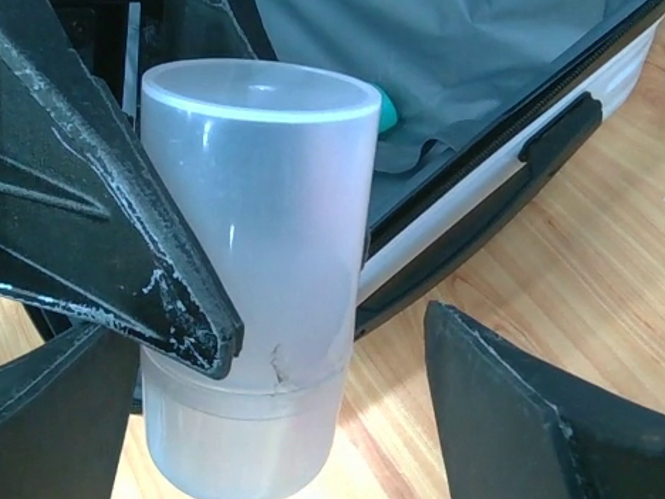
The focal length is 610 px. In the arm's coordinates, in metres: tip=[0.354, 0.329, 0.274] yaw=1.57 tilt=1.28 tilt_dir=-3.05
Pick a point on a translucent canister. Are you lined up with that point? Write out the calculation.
Translucent canister: pixel (256, 127)
Going straight down, the gripper lands at: (258, 319)
Offset right in the image ≈ 0.020 m
Offset up in the image ≈ 0.017 m
Image right, in the arm's axes = (cos(yaw), sin(yaw)) = (cos(1.57), sin(1.57)) = (0.001, 1.000)
Image up, in the arm's axes = (-sin(yaw), cos(yaw)) = (-1.000, 0.001)
Move = offset right × image right + offset up × image up = 0.020 × (0.001, 1.000) + 0.017 × (-1.000, 0.001) = (-0.017, 0.020) m
Goal = tip + move = (0.354, 0.329) + (-0.017, 0.020) = (0.337, 0.349) m
Distance to move = √((-0.017)² + 0.020²) = 0.026 m
Lined up (within 0.02 m)? 0.026 ≥ 0.02, so no
